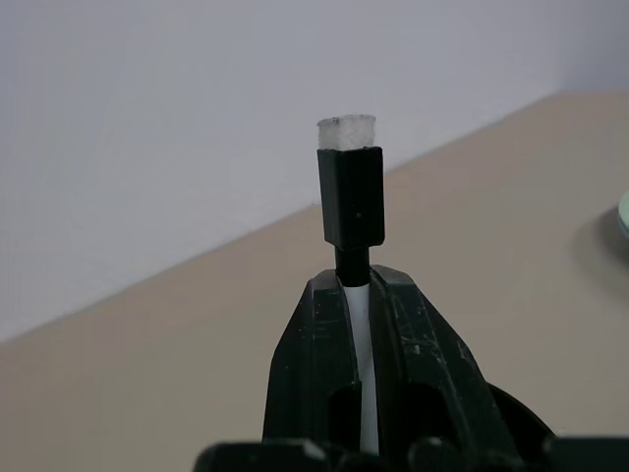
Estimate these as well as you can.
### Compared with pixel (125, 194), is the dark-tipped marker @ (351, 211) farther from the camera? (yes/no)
no

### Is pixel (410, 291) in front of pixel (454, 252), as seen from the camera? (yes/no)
yes

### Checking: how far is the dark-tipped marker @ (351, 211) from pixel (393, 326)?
2.6 centimetres

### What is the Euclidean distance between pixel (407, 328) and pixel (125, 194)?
56.4 centimetres

